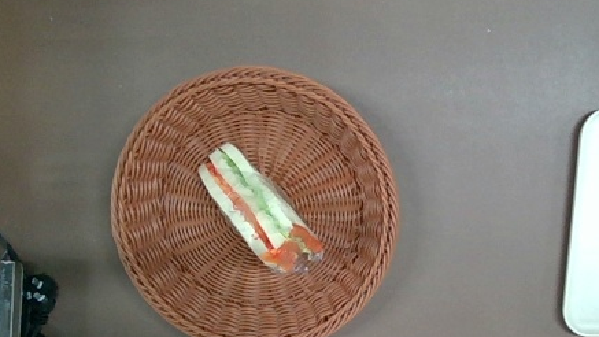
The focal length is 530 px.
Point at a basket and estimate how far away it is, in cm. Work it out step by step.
Location: (159, 250)
Endpoints: (111, 210), (398, 210)
Size in the image = 398 - 111 = 287 px
Real size: about 29.1 cm
Distance = focal length * real size / size in the image = 530 * 29.1 / 287 = 53.7 cm
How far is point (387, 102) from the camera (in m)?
0.58
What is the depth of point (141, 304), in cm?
61.2
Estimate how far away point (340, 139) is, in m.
0.56
